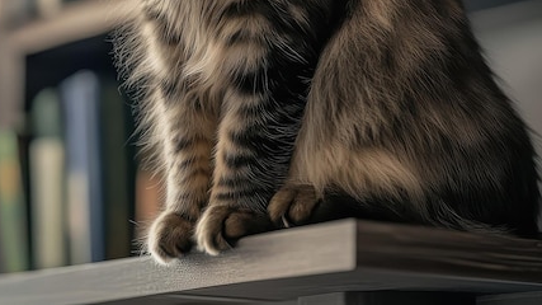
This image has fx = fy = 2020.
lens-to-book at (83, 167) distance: 2.0 m
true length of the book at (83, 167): 0.2 m
